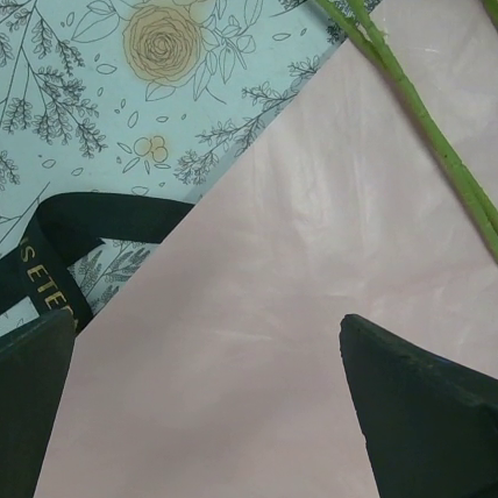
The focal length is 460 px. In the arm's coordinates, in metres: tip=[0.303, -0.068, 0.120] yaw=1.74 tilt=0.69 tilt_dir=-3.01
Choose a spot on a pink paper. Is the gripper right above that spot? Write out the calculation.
Pink paper: at (207, 426)
Where the gripper would land: (202, 270)
Gap right in the picture ≈ 0.003 m
Gap up in the picture ≈ -0.097 m
Picture right, in the arm's axes = (cos(yaw), sin(yaw)) = (cos(1.74), sin(1.74)) = (-0.168, 0.986)
Picture up, in the arm's axes = (-sin(yaw), cos(yaw)) = (-0.986, -0.168)
Move = gap right × picture right + gap up × picture up = 0.003 × (-0.168, 0.986) + (-0.097) × (-0.986, -0.168) = (0.095, 0.019) m
Goal = tip + move = (0.303, -0.068) + (0.095, 0.019) = (0.398, -0.049) m
Length of the move = √(0.095² + 0.019²) = 0.097 m
Lined up (within 0.02 m)? 0.097 ≥ 0.02, so no
